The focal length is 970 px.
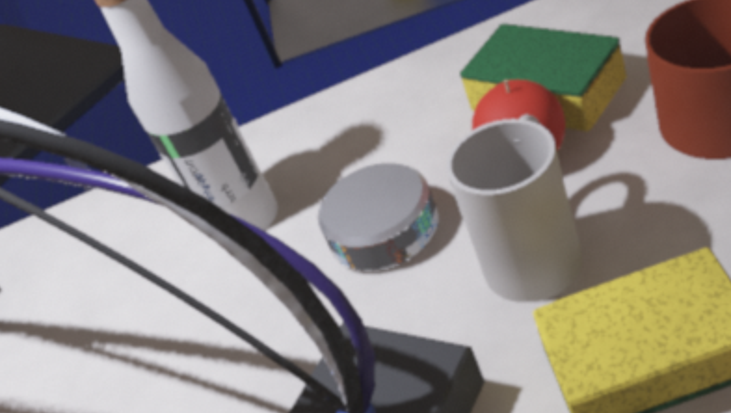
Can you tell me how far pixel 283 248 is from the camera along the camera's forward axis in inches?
21.03

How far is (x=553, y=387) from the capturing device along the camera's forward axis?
0.578 metres

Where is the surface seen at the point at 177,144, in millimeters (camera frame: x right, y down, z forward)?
(-134, -45, 703)

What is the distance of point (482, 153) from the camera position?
62.6cm

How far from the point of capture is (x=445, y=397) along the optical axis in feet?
1.811

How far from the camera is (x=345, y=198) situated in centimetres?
71.2

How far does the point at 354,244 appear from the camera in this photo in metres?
0.678

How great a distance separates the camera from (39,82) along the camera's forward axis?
1.550 meters

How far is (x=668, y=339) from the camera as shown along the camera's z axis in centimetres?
53.3

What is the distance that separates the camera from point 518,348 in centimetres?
60.7
